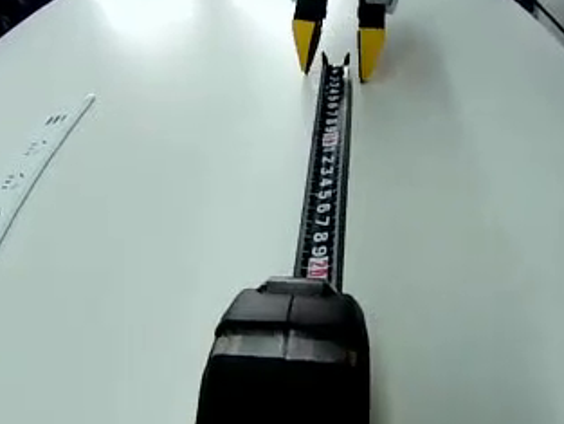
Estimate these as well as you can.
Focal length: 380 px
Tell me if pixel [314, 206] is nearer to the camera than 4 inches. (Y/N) N
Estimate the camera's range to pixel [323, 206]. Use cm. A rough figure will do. ~21 centimetres
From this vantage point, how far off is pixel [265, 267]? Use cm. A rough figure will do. ~20 centimetres
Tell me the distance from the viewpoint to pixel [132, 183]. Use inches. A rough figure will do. ~10 inches
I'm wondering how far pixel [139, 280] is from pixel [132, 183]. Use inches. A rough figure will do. ~3 inches
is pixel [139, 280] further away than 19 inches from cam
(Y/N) N
